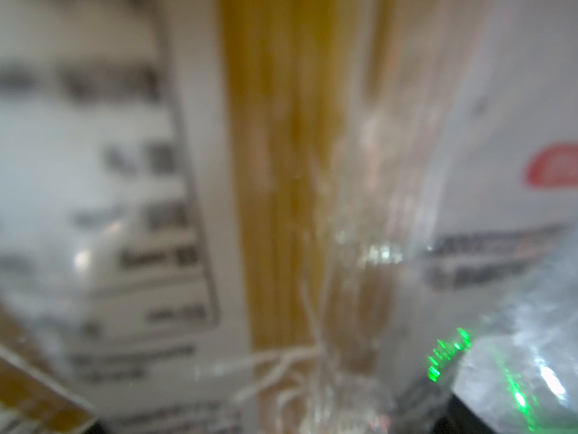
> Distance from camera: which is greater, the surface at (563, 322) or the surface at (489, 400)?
surface at (489, 400)
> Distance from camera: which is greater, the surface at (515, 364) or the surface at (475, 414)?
surface at (515, 364)
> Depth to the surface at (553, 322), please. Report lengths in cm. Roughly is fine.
8
